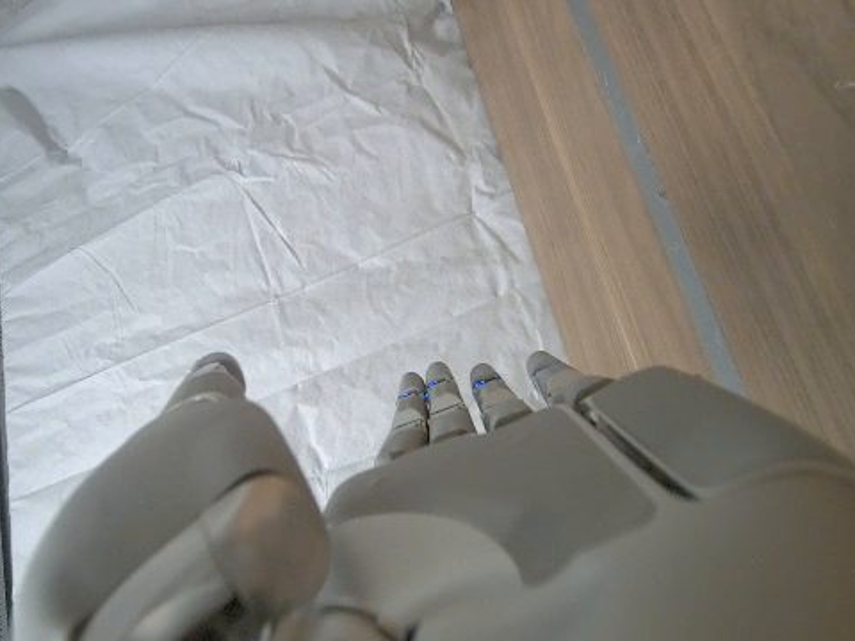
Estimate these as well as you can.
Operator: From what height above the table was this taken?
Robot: The camera is 13.3 centimeters above the table.
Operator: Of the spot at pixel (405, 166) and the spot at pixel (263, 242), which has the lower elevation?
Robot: Of the spot at pixel (405, 166) and the spot at pixel (263, 242), the spot at pixel (405, 166) is lower.
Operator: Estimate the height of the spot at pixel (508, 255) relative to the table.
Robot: Relative to the table, the height of the spot at pixel (508, 255) is 3.0 centimeters.
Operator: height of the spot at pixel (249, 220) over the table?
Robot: Relative to the table, the height of the spot at pixel (249, 220) is 35.7 centimeters.
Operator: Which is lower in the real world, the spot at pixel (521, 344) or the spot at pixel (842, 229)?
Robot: The one that's lower is the spot at pixel (842, 229).
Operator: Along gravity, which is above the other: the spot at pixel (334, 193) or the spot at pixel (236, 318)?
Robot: Of the spot at pixel (334, 193) and the spot at pixel (236, 318), the spot at pixel (236, 318) is higher.
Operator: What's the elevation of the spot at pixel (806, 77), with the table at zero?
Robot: Measured up from the table, the spot at pixel (806, 77) is at 0.0 centimeters.
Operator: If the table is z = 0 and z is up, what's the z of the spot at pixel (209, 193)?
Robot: Measured up from the table, the spot at pixel (209, 193) is at 41.1 centimeters.
